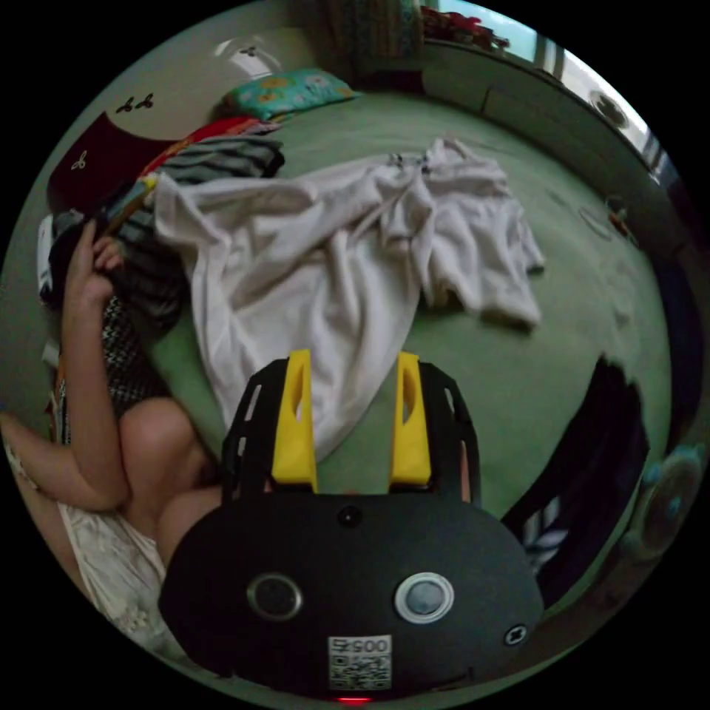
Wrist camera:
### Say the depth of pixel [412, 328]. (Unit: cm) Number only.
25.5

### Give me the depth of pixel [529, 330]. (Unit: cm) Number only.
23.7

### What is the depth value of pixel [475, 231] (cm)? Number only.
28.0

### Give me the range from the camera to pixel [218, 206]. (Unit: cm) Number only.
26.4

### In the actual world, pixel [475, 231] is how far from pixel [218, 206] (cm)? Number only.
45.5

